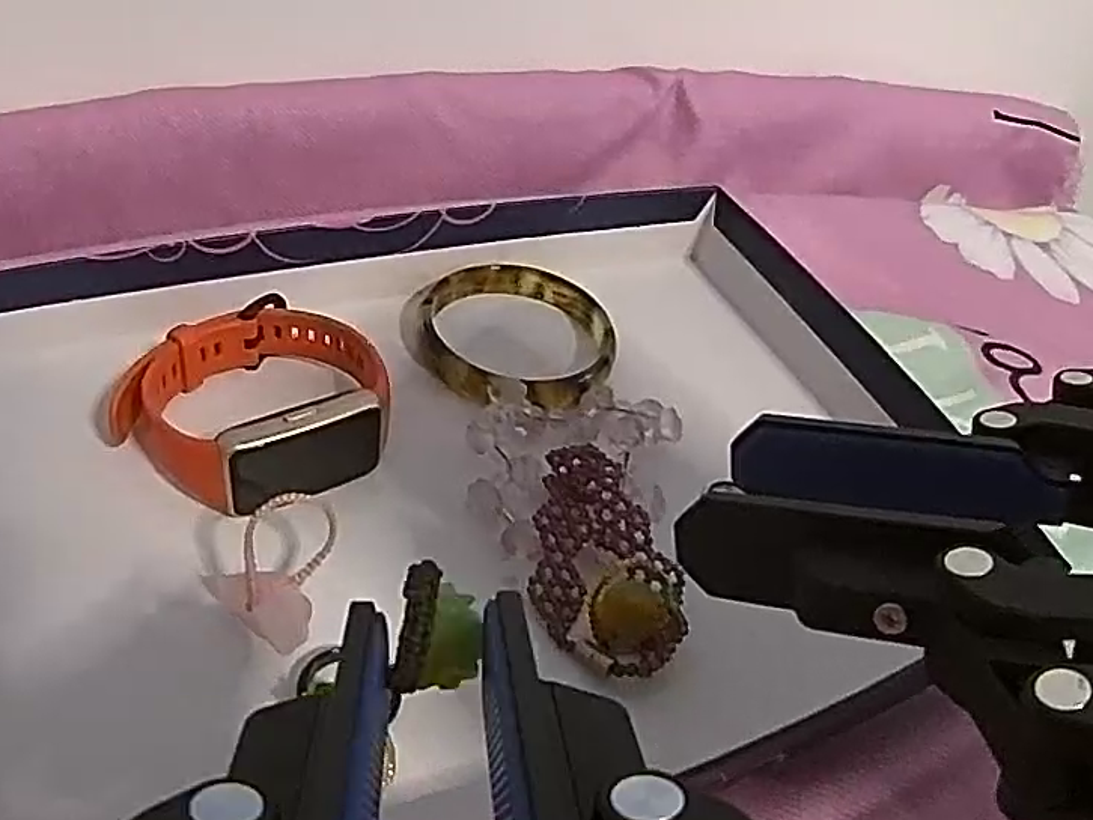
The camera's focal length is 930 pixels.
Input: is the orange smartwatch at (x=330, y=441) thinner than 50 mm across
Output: no
